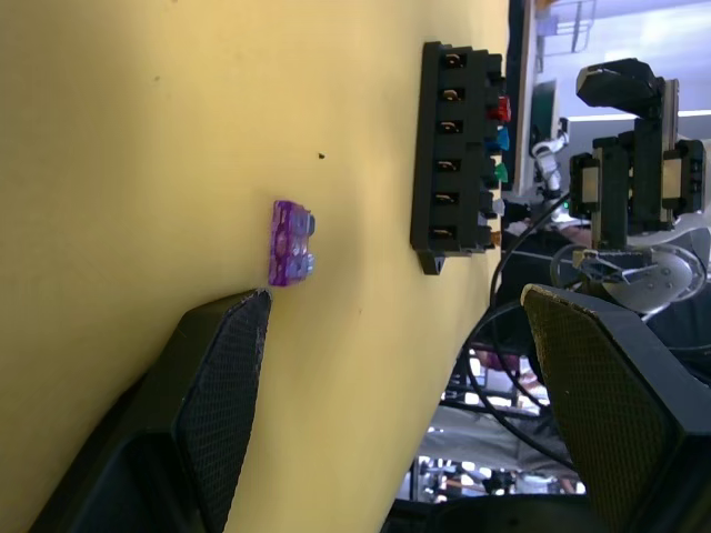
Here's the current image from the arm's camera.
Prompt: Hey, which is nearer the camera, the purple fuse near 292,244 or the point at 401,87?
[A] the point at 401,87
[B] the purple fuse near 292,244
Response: B

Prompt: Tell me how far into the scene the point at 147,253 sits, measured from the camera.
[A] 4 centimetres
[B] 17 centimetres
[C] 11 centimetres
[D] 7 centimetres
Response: D

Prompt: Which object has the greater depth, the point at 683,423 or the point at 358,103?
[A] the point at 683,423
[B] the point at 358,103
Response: B

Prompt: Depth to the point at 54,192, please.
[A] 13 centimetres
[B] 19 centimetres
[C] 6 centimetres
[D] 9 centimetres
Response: C

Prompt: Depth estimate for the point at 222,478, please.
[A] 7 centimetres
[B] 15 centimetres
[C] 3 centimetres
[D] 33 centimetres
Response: A

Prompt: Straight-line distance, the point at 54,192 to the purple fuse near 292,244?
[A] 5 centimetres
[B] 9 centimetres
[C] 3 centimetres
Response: A

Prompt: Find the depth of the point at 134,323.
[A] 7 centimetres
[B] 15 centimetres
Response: A

